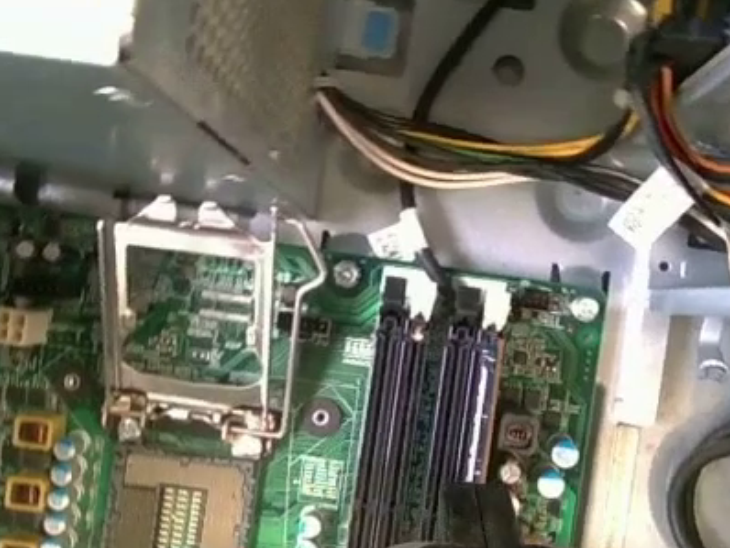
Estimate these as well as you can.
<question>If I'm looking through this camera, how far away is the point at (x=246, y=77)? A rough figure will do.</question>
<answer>13 centimetres</answer>
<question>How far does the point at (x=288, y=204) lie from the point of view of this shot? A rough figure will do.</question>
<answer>19 centimetres</answer>
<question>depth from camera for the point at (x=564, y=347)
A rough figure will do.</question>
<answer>22 centimetres</answer>
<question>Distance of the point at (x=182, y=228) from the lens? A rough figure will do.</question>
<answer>20 centimetres</answer>
